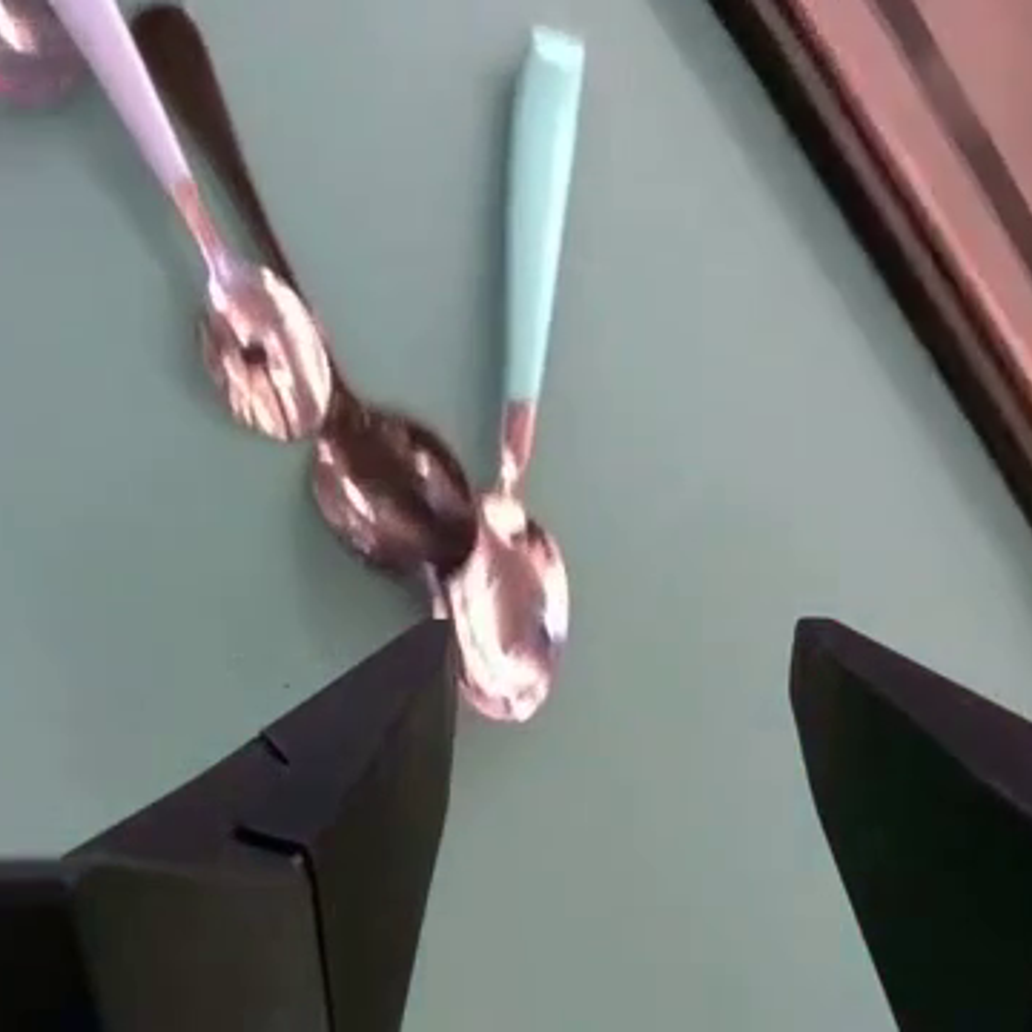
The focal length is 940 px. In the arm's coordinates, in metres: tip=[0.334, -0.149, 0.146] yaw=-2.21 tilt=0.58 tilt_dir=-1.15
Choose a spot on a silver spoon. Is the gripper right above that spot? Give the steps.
Silver spoon: at (511, 586)
Where the gripper would land: (427, 655)
Offset right in the image: about 0.020 m
Offset up in the image: about 0.018 m
Image right, in the arm's axes = (cos(yaw), sin(yaw)) = (cos(-2.21), sin(-2.21)) = (-0.597, -0.803)
Image up, in the arm's axes = (-sin(yaw), cos(yaw)) = (0.803, -0.597)
Move = offset right * image right + offset up * image up = 0.020 * (-0.597, -0.803) + 0.018 * (0.803, -0.597) = (0.003, -0.027) m
Target = tip + move = (0.334, -0.149) + (0.003, -0.027) = (0.337, -0.176) m
Distance to move = sqrt(0.003^2 + (-0.027)^2) = 0.027 m
Lined up (within 0.02 m)? 0.027 >= 0.02, so no
